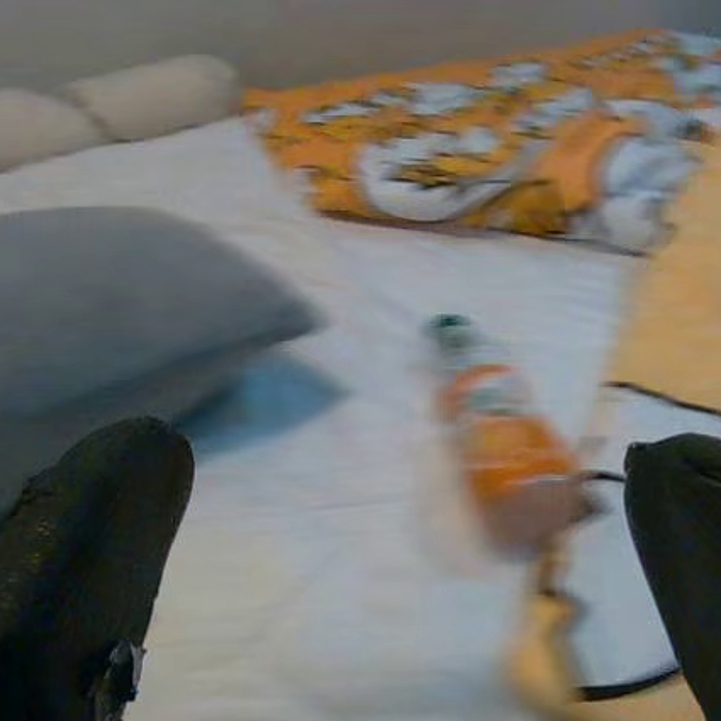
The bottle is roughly 5.0 cm across.
